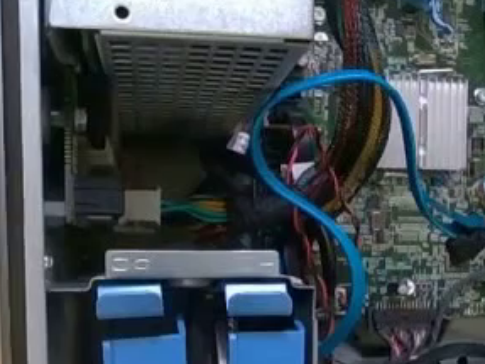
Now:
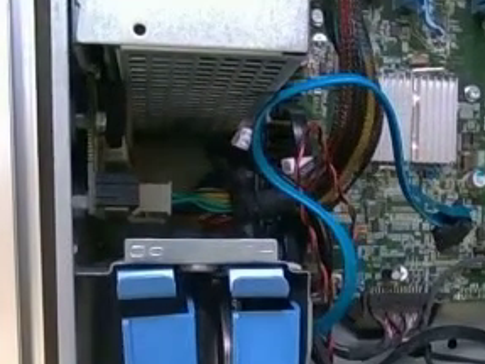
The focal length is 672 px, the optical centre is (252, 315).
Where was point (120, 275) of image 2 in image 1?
[101, 291]
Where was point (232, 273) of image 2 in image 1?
[228, 289]
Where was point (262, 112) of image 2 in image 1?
[260, 113]
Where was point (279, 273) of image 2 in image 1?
[281, 288]
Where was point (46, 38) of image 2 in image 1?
[13, 19]
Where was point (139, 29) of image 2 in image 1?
[121, 12]
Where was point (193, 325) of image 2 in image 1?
[184, 347]
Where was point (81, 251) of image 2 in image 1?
[59, 264]
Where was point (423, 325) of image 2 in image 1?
[432, 343]
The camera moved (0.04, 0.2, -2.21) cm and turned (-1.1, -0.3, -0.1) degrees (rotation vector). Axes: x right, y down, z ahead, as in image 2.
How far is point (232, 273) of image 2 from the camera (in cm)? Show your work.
Match in image 1: (228, 289)
Lens distortion: small
With the camera's turn undone = (228, 289) rotated by (1.1, 0.3, 0.1) degrees = (232, 276)
Parallax in y = 276 - 273 = 3 px, too small to triangulate
Estimated depth ≈ 19.3 cm
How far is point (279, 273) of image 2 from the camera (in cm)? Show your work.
Match in image 1: (281, 288)
Lens distortion: small
With the camera's turn undone = (281, 288) rotated by (1.1, 0.3, 0.1) degrees = (285, 275)
Parallax in x = 285 - 279 = 6 px, too small to triangulate
Estimated depth ≈ 19.4 cm
